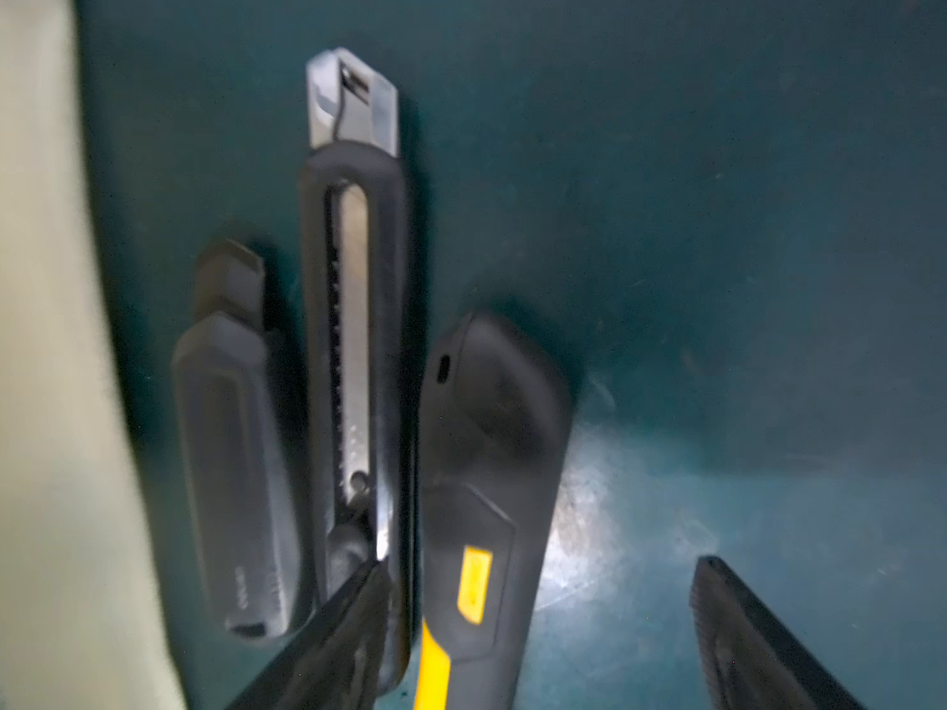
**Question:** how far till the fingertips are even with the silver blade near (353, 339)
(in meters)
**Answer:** 0.034 metres in the pointing direction.

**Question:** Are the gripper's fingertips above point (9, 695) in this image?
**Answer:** Yes.

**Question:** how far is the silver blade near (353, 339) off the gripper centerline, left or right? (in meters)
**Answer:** Close to 0.044 metres left.

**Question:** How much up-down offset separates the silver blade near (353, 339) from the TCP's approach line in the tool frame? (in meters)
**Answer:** Estimate: 0.041 metres up.

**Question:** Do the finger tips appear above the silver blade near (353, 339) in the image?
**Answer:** No.

